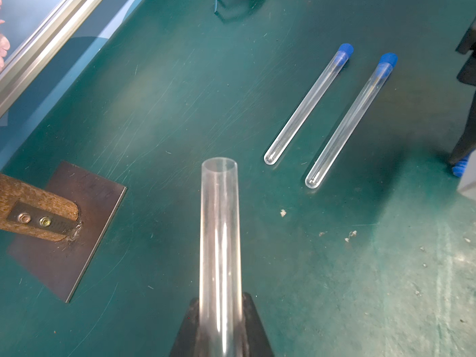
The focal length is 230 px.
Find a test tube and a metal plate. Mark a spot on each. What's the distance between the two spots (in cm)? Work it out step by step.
Test tube: at (365, 98), depth ≈ 23.8 cm
Metal plate: at (56, 261), depth ≈ 27.9 cm
Difference in the image plane ≈ 39.3 cm
Depth difference = 27.9 - 23.8 = 4.1 cm
Total distance = √(difference in the image plane² + depth difference²) = √(39.3² + 4.1²) = 39.5 cm
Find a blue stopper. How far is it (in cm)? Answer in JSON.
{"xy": [390, 57], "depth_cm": 23.8}
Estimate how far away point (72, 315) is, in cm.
24.9
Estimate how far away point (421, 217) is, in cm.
18.9
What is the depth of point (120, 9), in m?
0.438
